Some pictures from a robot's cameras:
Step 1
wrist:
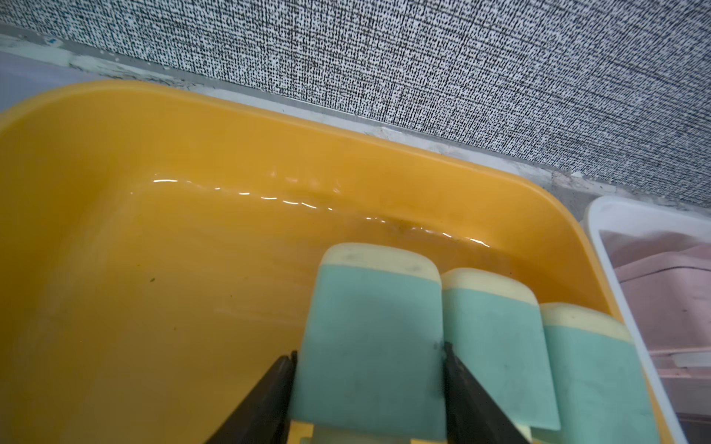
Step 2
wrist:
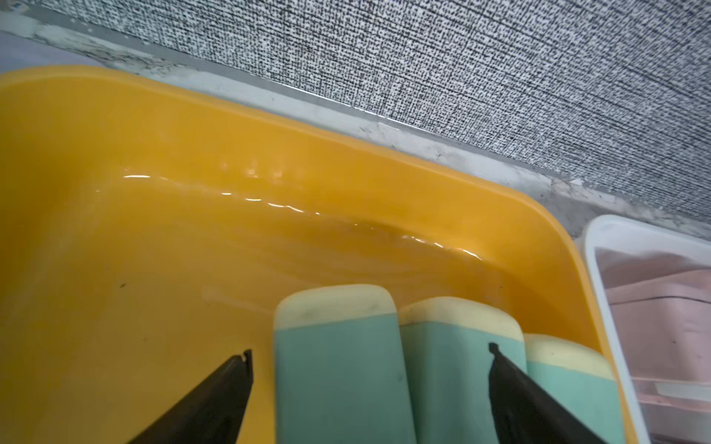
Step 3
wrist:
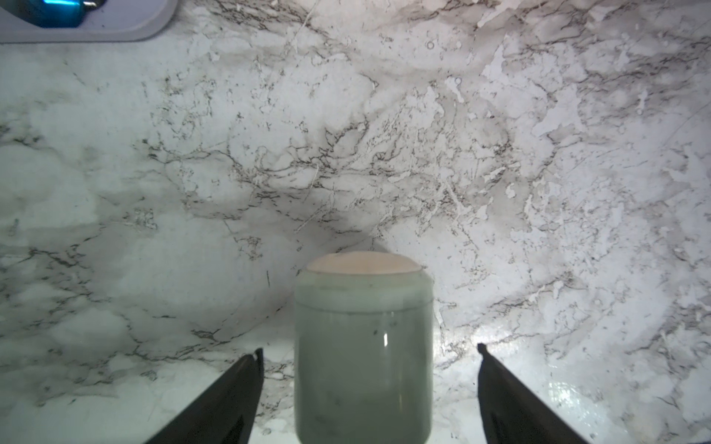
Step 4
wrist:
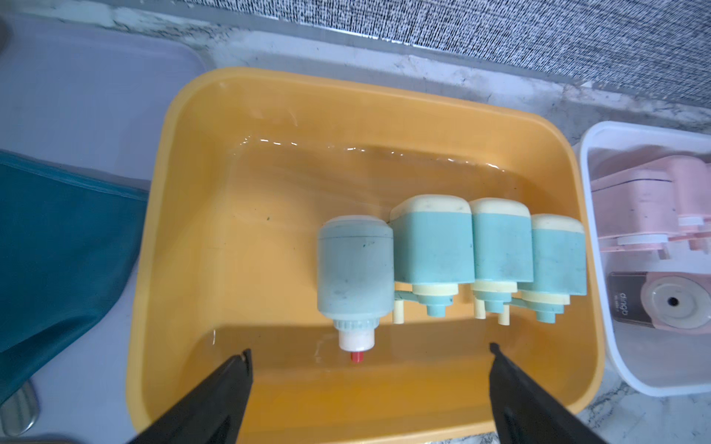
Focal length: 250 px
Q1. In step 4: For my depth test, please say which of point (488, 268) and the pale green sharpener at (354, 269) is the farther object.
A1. point (488, 268)

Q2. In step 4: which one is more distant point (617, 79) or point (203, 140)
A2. point (617, 79)

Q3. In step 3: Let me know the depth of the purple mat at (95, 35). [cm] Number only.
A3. 15.6

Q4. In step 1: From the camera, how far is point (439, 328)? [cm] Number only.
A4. 9.2

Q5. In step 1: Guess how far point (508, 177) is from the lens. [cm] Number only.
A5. 18.7

